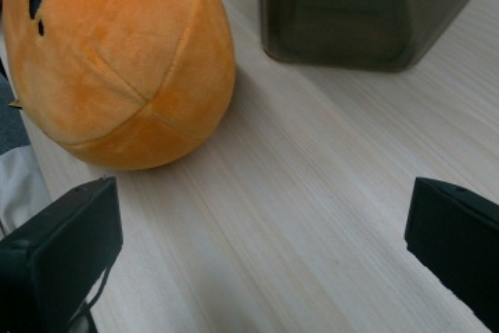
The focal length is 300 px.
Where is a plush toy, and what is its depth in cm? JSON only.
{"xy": [119, 77], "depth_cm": 11.3}
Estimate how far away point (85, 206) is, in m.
0.07
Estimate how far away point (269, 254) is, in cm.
16.8
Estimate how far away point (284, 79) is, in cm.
23.0
